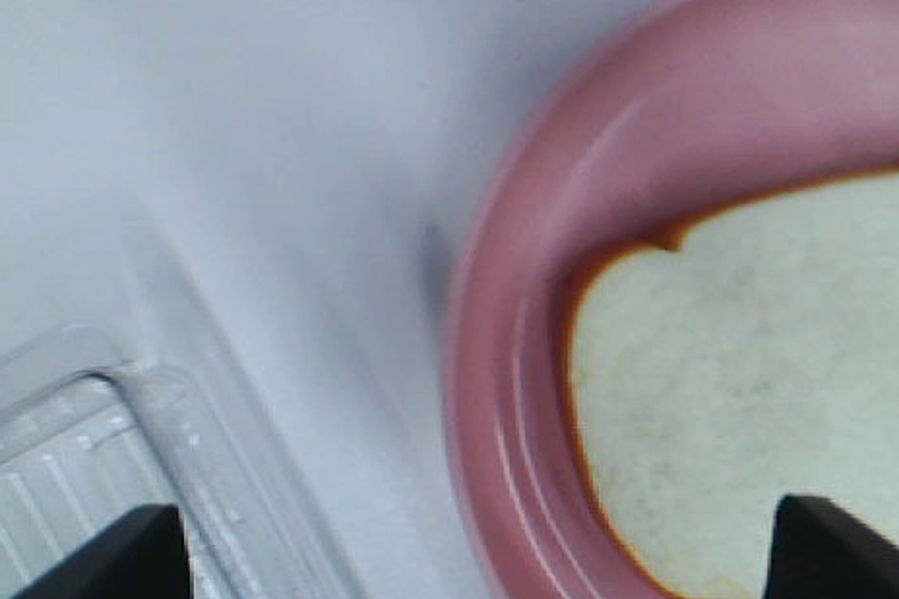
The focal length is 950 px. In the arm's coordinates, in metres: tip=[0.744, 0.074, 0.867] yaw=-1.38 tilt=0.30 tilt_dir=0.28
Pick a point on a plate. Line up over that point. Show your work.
Plate: pixel (808, 66)
Going straight down, the gripper lands at: (478, 414)
Offset right in the picture ≈ 0.082 m
Offset up in the picture ≈ 0.088 m
Picture right, in the arm's axes = (cos(yaw), sin(yaw)) = (cos(-1.38), sin(-1.38)) = (0.190, -0.982)
Picture up, in the arm's axes = (-sin(yaw), cos(yaw)) = (0.982, 0.190)
Move = offset right * picture right + offset up * picture up = 0.082 * (0.190, -0.982) + 0.088 * (0.982, 0.190) = (0.102, -0.064) m
Goal = tip + move = (0.744, 0.074) + (0.102, -0.064) = (0.846, 0.010) m
Length of the move = sqrt(0.102^2 + (-0.064)^2) = 0.120 m
Lined up already (within 0.02 m)? 0.120 >= 0.02, so no
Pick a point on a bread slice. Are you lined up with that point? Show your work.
Bread slice: pixel (872, 344)
Going straight down, the gripper lands at: (478, 414)
Offset right in the picture ≈ 0.093 m
Offset up in the picture ≈ 0.021 m
Picture right, in the arm's axes = (cos(yaw), sin(yaw)) = (cos(-1.38), sin(-1.38)) = (0.190, -0.982)
Picture up, in the arm's axes = (-sin(yaw), cos(yaw)) = (0.982, 0.190)
Move = offset right * picture right + offset up * picture up = 0.093 * (0.190, -0.982) + 0.021 * (0.982, 0.190) = (0.038, -0.087) m
Goal = tip + move = (0.744, 0.074) + (0.038, -0.087) = (0.782, -0.013) m
Length of the move = sqrt(0.038^2 + (-0.087)^2) = 0.095 m
Lined up (within 0.02 m)? 0.095 >= 0.02, so no
